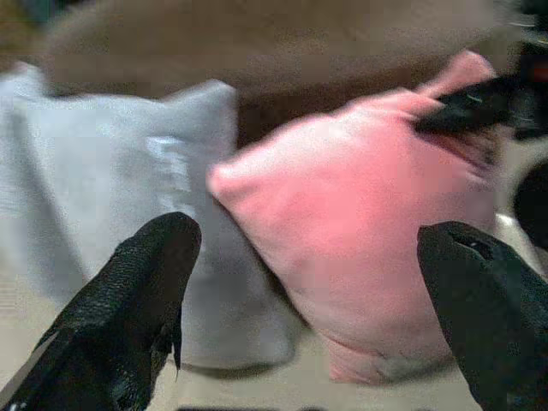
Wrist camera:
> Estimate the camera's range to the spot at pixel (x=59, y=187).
About 0.352 m from the camera.
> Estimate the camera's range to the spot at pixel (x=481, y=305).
About 0.072 m from the camera.
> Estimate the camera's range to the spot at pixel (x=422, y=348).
About 0.393 m from the camera.
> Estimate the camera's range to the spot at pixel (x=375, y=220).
About 0.303 m from the camera.
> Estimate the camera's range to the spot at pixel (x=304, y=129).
About 0.308 m from the camera.
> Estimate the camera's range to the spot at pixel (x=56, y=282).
About 0.569 m from the camera.
